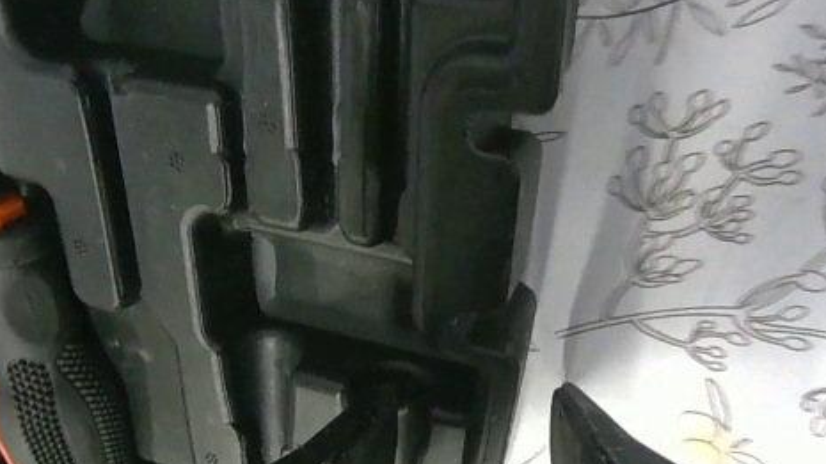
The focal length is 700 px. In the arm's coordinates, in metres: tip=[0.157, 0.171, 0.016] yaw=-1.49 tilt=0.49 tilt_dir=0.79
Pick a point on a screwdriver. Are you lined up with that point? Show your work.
Screwdriver: pixel (50, 393)
Going straight down, the gripper lands at: (472, 397)
Error right in the image ≈ -0.086 m
Error up in the image ≈ 0.002 m
Image right, in the arm's axes = (cos(yaw), sin(yaw)) = (cos(-1.49), sin(-1.49)) = (0.081, -0.997)
Image up, in the arm's axes = (-sin(yaw), cos(yaw)) = (0.997, 0.081)
Move = error right · image right + error up · image up = -0.086 · (0.081, -0.997) + 0.002 · (0.997, 0.081) = (-0.005, 0.086) m
Goal = tip + move = (0.157, 0.171) + (-0.005, 0.086) = (0.152, 0.257) m
Distance to move = √((-0.005)² + 0.086²) = 0.086 m
Lined up (within 0.02 m)? 0.086 ≥ 0.02, so no
